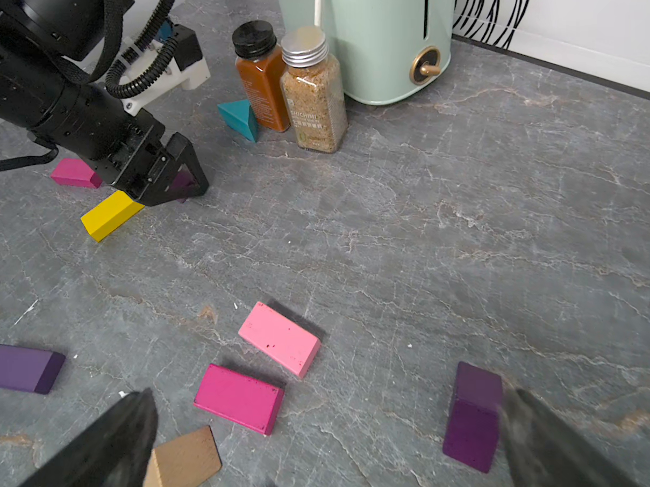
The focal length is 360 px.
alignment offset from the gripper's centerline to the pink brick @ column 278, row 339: left 0.040 m / down 0.126 m
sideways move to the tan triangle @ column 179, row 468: left 0.099 m
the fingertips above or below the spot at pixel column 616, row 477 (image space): above
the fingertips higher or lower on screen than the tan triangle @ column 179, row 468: higher
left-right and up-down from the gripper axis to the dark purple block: right 0.089 m / down 0.126 m
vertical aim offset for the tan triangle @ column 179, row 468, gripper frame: down 0.165 m
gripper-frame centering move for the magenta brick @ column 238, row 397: left 0.066 m / down 0.147 m
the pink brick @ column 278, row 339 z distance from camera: 0.281 m
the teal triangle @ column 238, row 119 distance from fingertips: 0.359 m
